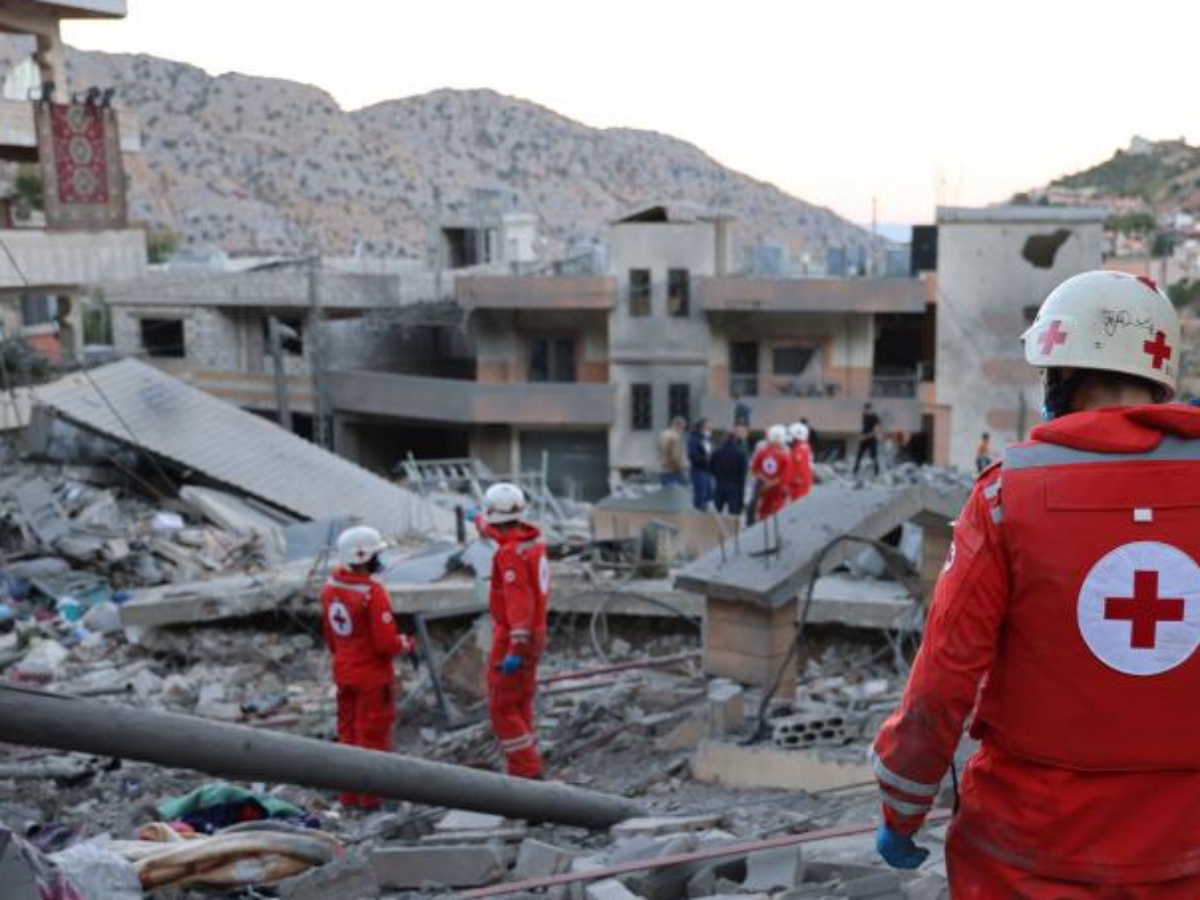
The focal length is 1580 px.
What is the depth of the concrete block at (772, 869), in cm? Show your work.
Edges: (745, 869), (801, 869)
Physical size ≈ 19.6 cm
Size in the image = 801 - 745 = 56 px
Distance = focal length * physical size / size in the image = 1580 * 19.6 / 56 = 553.0 cm
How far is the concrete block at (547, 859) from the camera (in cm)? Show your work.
Edges: (515, 859), (573, 859)
Physical size ≈ 22.6 cm
Size in the image = 573 - 515 = 58 px
Distance = focal length * physical size / size in the image = 1580 * 22.6 / 58 = 615.7 cm
